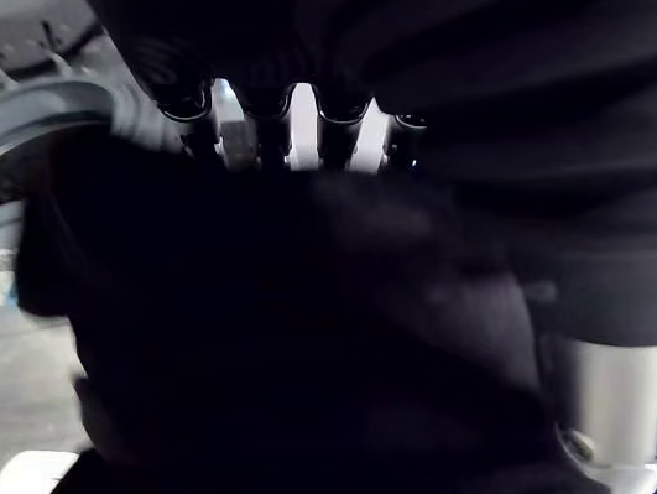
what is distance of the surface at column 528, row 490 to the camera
Depth: 13.0 cm.
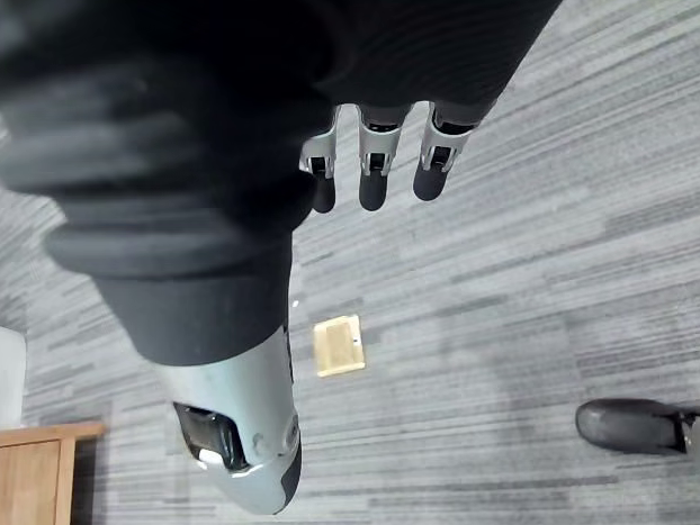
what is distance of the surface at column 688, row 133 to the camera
Depth: 54.7 cm.
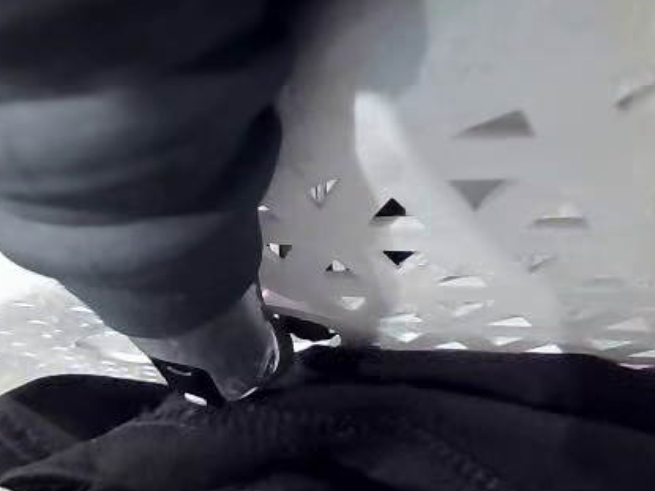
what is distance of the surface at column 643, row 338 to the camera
Depth: 9.0 cm.
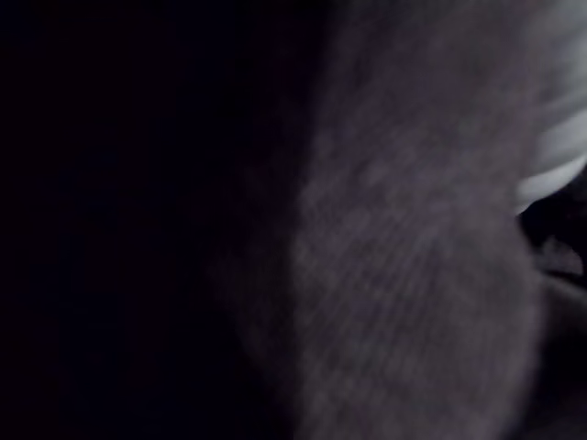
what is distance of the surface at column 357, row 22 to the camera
Depth: 4.6 cm.
